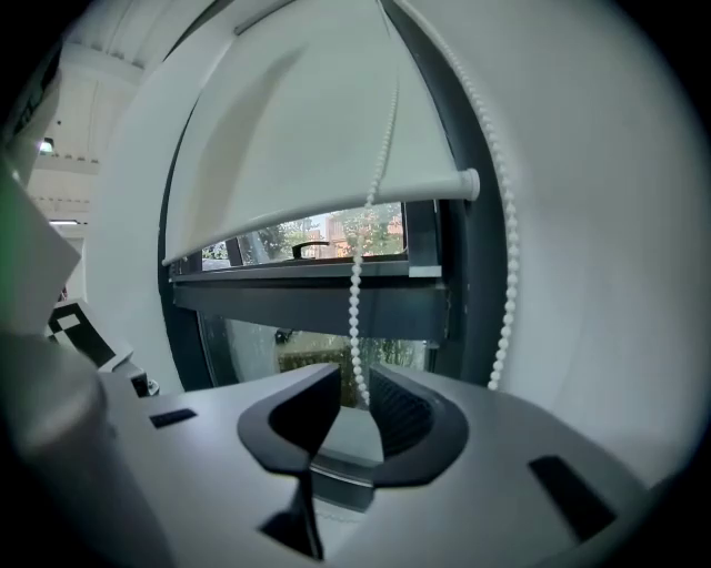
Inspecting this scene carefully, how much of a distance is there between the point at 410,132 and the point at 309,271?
0.588ft

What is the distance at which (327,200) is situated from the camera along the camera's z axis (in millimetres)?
135

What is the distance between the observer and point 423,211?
0.156 m

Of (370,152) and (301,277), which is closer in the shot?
(370,152)

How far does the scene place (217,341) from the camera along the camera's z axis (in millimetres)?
501

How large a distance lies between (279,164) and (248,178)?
0.190 ft

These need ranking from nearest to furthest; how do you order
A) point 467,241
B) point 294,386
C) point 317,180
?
point 294,386, point 467,241, point 317,180

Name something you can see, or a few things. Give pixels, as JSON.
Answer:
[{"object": "chain", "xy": [356, 321]}]

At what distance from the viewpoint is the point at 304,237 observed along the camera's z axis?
0.481 meters

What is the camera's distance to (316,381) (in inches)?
3.02

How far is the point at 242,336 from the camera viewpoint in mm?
546

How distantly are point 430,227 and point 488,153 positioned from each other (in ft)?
0.289

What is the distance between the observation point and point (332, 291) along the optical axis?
8.22 inches

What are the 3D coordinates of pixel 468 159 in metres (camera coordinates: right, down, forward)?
(0.096, -0.103, 0.108)

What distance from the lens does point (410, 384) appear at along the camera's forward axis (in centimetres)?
7.4

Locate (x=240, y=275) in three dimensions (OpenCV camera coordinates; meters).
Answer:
(-0.188, -0.007, 0.243)

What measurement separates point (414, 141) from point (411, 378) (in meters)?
0.173

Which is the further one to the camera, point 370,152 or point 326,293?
point 326,293
